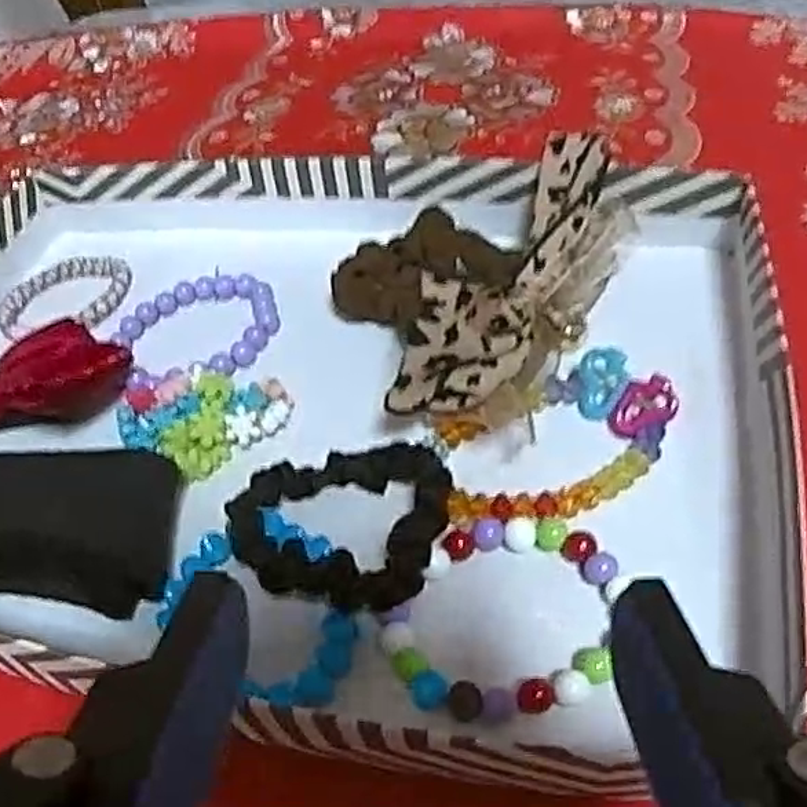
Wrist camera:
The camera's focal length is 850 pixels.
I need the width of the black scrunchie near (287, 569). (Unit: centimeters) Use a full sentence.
The breadth of the black scrunchie near (287, 569) is about 6.4 cm.
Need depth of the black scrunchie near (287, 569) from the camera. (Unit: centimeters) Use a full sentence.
The distance between the lens and the black scrunchie near (287, 569) is 23.2 cm.
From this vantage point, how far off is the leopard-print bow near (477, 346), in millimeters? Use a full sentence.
From the viewpoint of this photo, the leopard-print bow near (477, 346) is 257 mm away.
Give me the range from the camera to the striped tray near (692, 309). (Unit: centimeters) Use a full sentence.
The distance between the lens and the striped tray near (692, 309) is 30.4 cm.
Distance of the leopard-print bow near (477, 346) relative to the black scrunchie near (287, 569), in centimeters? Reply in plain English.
Straight-line distance, the black scrunchie near (287, 569) to the leopard-print bow near (477, 346): 8.8 cm.
